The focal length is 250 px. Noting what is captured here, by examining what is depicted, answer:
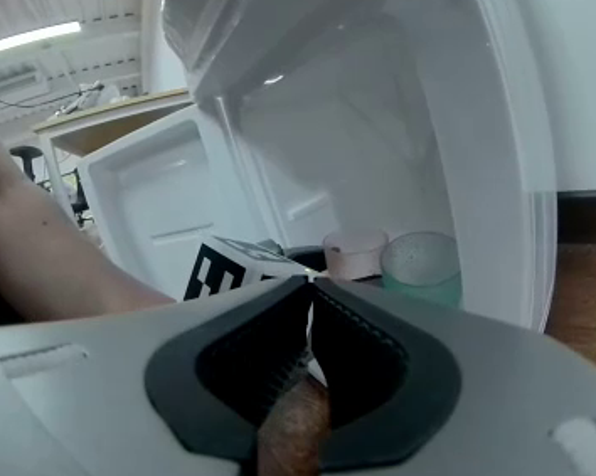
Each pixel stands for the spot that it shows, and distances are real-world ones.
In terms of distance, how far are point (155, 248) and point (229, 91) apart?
11.79 inches

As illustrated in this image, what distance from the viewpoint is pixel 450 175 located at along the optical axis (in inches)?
4.42

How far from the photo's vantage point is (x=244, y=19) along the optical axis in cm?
11.5

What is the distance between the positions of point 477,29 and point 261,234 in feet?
1.041

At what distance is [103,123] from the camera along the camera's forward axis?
1.009 m

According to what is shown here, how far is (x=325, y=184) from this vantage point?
14.68 inches

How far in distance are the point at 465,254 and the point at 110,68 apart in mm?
6063

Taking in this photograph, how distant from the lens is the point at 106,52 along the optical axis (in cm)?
315.1

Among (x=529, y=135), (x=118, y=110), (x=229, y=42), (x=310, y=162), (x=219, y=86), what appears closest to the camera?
(x=529, y=135)

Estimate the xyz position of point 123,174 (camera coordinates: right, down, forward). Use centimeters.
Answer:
(-30.2, -9.3, 38.6)

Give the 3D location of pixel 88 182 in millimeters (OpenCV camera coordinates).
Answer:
(-367, -73, 373)

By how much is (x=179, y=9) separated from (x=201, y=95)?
13.0cm

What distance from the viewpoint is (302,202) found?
352 millimetres

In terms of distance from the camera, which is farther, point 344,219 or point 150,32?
point 150,32

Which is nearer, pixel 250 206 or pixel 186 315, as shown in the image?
pixel 186 315

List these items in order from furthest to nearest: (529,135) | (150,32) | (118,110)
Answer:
(150,32)
(118,110)
(529,135)

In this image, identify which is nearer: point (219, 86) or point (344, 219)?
point (219, 86)

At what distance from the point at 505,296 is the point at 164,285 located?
0.481 m

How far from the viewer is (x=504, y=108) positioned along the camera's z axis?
7.5 cm

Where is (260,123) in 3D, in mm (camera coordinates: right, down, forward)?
(-49, -139, 291)

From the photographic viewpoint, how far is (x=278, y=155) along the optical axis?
0.317 meters

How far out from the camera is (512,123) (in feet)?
0.248

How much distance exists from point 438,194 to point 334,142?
168mm
